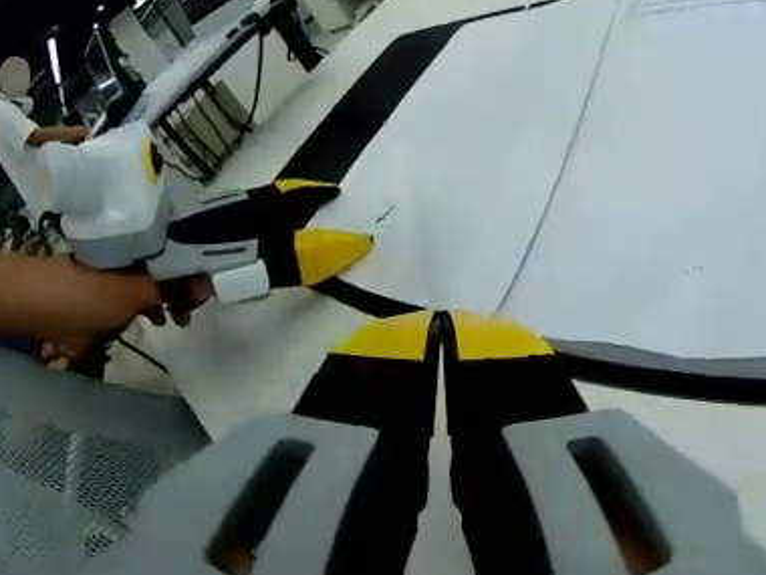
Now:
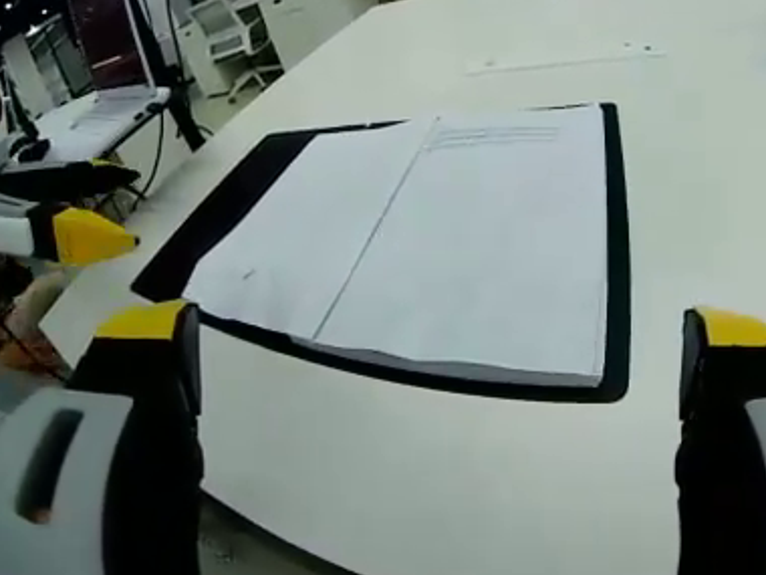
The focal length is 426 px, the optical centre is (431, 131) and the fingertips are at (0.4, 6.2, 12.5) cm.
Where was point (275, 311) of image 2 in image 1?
[428, 272]
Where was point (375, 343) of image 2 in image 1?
[617, 337]
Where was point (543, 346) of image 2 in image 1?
out of view
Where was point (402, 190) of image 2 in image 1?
[602, 71]
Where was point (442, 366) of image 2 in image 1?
[735, 361]
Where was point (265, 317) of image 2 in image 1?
[413, 285]
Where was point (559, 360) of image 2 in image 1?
out of view
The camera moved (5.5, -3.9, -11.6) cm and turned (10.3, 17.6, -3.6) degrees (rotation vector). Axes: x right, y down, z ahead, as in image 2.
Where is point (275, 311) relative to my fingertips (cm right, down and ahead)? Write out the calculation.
In image 1: (428, 272)
Lens distortion: too large to triangulate
Depth by eye ≈ 29.6 cm
Right of the camera ≈ -12.3 cm
Down from the camera ≈ 14.1 cm
Offset = (right, down, depth) - fingertips = (-12.3, 14.1, 29.6) - (0.4, 6.2, 12.5) = (-12.7, 7.9, 17.1) cm
Between the fingers? no
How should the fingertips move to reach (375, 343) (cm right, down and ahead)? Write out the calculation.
In image 1: (617, 337)
Lens distortion: too large to triangulate
Depth by eye ≈ 24.7 cm
Right of the camera ≈ -3.6 cm
Down from the camera ≈ 13.6 cm
Offset = (right, down, depth) - fingertips = (-3.6, 13.6, 24.7) - (0.4, 6.2, 12.5) = (-4.0, 7.4, 12.2) cm
Between the fingers? no
